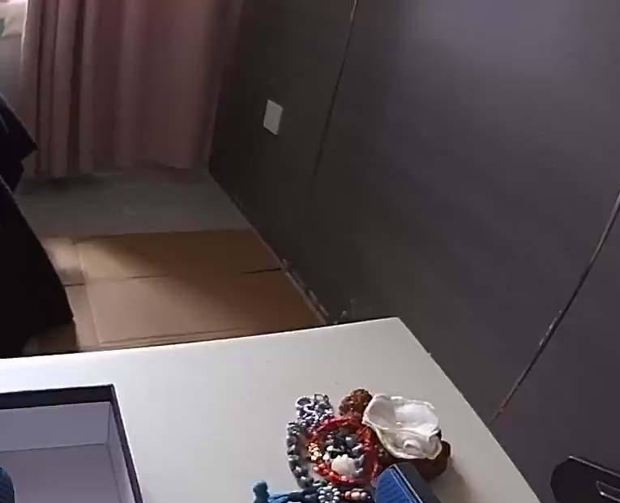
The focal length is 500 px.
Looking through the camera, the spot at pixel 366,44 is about 1.067 metres away.
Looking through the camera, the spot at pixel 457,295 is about 0.888 metres away.
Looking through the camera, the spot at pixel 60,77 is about 1.314 metres away.
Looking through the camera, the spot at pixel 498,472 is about 0.370 metres away.
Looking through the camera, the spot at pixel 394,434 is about 0.342 metres away.
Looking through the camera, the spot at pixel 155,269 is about 1.250 metres away.
